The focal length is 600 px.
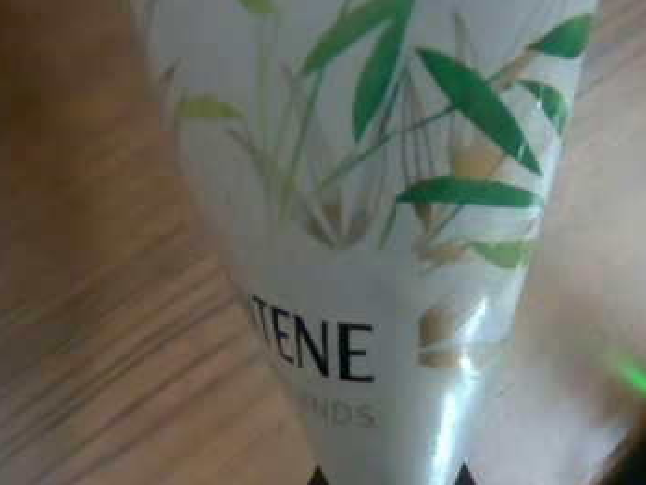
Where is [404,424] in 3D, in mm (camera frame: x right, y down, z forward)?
(9, 21, 68)

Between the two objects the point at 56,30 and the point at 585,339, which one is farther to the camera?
the point at 585,339

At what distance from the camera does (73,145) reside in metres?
0.128

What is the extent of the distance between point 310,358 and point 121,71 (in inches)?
3.30

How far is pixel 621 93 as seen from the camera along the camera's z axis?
0.219 meters

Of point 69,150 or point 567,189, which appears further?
point 567,189

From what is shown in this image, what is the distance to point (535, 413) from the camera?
11.21 inches

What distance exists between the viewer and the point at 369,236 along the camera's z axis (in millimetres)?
65

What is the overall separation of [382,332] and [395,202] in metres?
0.014

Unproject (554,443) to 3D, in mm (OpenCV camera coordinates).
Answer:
(126, 110, 312)

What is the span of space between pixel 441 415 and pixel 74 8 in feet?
0.331

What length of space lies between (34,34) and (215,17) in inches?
2.65

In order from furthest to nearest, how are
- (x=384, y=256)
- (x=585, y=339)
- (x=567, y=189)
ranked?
1. (x=585, y=339)
2. (x=567, y=189)
3. (x=384, y=256)

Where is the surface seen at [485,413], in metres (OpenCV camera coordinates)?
(0.072, 0.076, 0.258)

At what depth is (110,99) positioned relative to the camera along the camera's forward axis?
0.422 feet

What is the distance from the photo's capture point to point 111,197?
0.136 meters

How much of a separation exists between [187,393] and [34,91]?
0.085m

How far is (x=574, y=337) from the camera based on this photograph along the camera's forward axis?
0.275m

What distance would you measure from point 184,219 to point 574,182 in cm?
15.3

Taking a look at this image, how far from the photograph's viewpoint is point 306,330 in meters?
0.070

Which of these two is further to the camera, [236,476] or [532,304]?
[532,304]

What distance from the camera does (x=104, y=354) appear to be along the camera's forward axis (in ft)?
0.491

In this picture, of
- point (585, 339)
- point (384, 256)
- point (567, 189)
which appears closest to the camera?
point (384, 256)
